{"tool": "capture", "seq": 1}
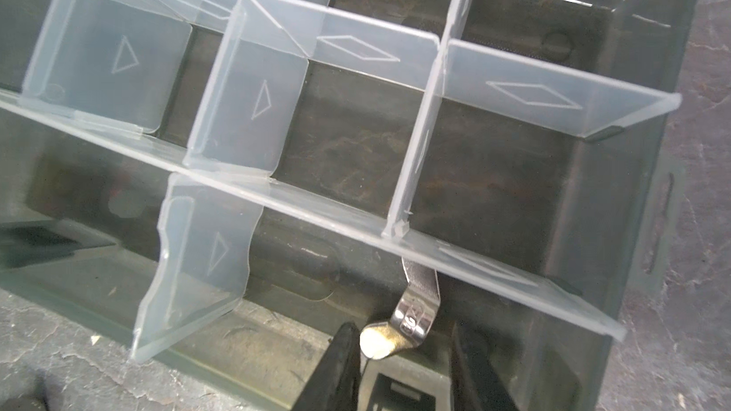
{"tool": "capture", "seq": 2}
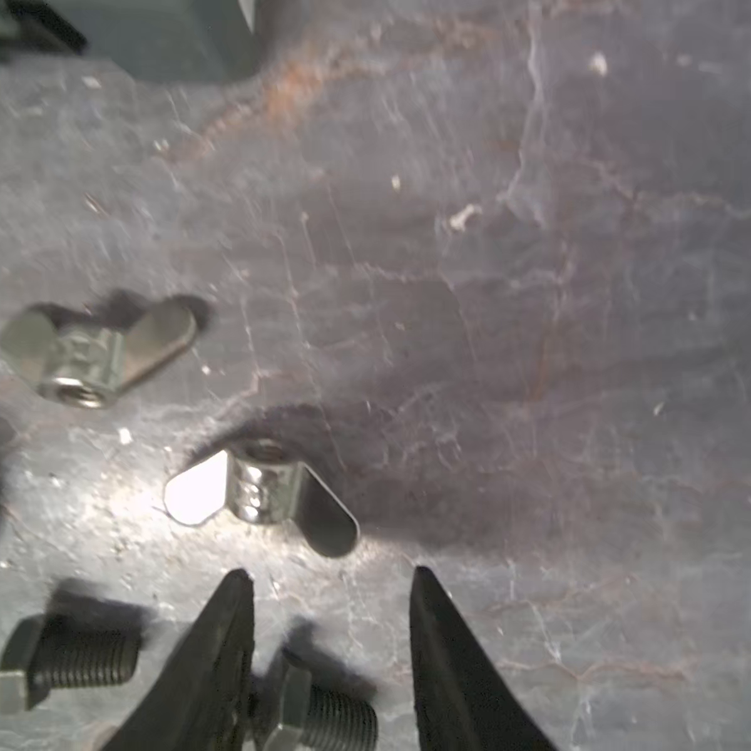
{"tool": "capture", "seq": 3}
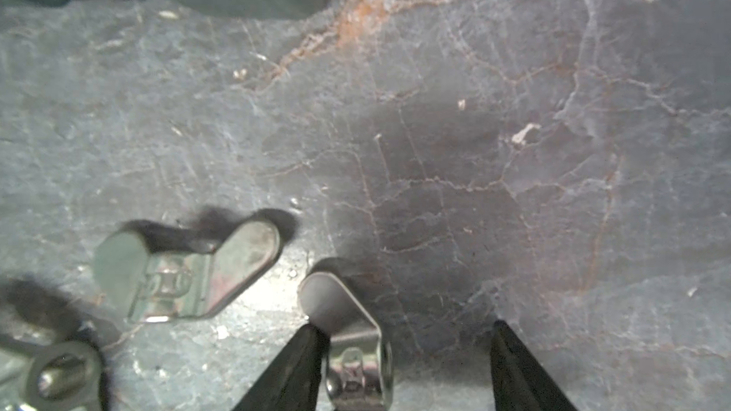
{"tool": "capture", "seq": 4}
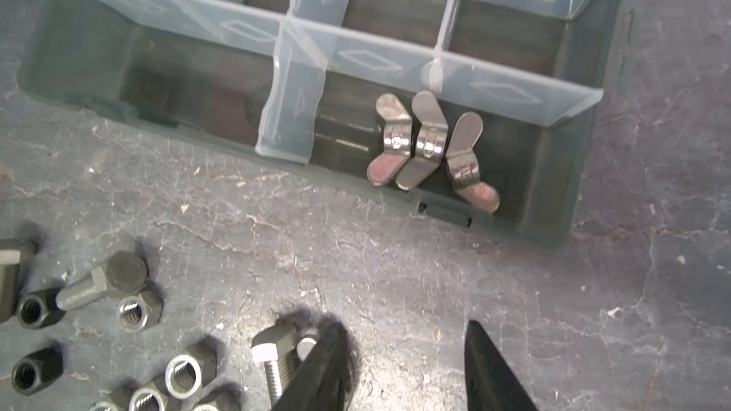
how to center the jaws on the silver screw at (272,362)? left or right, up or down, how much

7.3 cm to the left; 7.5 cm down.

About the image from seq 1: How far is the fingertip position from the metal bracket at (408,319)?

3.1 cm.

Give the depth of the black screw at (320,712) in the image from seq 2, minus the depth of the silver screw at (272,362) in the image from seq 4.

-4.8 cm.

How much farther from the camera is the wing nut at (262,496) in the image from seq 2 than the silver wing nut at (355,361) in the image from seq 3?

2.0 cm.

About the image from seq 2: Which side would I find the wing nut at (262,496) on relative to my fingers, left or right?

Left.

